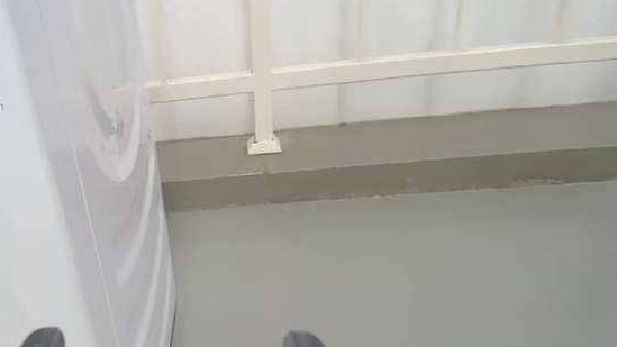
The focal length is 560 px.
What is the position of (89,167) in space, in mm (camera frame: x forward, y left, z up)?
(397, 162, 7)

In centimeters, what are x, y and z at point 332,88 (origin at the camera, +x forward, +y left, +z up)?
(128.1, -4.4, 18.0)

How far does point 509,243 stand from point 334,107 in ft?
1.521

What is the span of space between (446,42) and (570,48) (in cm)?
22.6

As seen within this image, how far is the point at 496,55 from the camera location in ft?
4.059

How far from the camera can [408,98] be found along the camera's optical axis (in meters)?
1.324

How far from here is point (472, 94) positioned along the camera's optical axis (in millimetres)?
1345

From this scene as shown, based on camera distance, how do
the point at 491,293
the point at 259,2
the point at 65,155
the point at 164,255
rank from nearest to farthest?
1. the point at 65,155
2. the point at 164,255
3. the point at 491,293
4. the point at 259,2

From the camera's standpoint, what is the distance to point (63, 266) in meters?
0.345

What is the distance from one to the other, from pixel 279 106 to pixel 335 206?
261 mm

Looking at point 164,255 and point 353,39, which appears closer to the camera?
point 164,255

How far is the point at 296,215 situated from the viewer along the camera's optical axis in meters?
1.147

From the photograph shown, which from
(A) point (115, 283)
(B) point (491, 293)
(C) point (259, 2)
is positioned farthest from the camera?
(C) point (259, 2)

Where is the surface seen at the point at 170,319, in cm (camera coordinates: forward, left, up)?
(74.5, 18.8, -20.4)

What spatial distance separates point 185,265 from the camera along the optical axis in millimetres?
962

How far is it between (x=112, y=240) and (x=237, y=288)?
475 millimetres

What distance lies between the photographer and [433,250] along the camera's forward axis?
3.348 feet

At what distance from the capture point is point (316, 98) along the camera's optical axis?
1.282m

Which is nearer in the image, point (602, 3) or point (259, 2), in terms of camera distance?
point (259, 2)

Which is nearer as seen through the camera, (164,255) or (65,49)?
(65,49)

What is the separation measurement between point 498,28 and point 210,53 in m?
0.565

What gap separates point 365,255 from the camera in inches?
39.56

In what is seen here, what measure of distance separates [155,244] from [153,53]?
0.543 meters
